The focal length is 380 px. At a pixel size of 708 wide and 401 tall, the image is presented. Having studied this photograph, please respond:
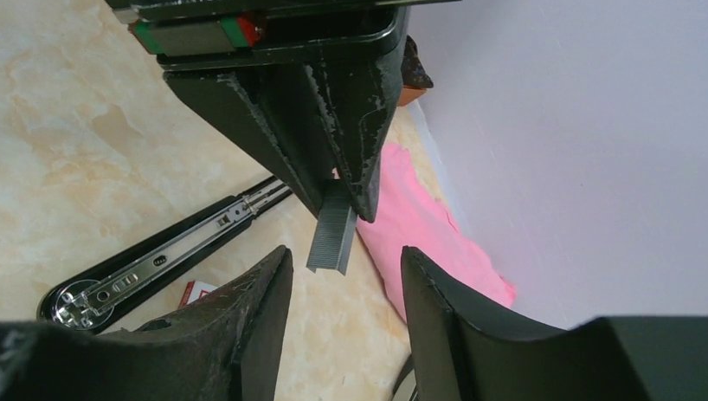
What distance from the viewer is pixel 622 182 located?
0.491 metres

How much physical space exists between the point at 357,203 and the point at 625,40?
1.705 feet

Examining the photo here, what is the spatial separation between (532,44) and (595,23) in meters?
0.078

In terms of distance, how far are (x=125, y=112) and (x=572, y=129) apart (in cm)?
53.6

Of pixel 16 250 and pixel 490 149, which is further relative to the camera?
pixel 490 149

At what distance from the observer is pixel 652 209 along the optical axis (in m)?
0.476

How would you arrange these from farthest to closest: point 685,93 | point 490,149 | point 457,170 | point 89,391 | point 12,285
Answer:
point 457,170 → point 490,149 → point 685,93 → point 12,285 → point 89,391

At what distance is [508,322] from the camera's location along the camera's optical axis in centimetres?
7.3

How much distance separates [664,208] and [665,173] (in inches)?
1.75

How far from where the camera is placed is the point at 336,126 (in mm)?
100

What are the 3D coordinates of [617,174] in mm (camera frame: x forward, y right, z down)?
(494, 354, -35)

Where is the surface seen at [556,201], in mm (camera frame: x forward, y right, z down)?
(545, 299, 1)

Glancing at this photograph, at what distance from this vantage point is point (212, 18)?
0.262 feet

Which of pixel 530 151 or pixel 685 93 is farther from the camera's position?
pixel 530 151

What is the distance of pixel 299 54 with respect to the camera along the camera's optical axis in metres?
0.081

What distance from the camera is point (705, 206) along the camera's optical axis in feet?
1.454

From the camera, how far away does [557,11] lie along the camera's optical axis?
507 millimetres

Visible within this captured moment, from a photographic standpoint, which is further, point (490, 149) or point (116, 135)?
point (490, 149)

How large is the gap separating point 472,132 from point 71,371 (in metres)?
0.625

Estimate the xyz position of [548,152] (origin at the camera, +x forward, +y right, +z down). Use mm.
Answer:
(543, 285, -70)

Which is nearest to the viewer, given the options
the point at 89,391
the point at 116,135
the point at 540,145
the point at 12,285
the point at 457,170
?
the point at 89,391

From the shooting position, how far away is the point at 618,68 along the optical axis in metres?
0.475

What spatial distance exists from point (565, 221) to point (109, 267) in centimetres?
55.6
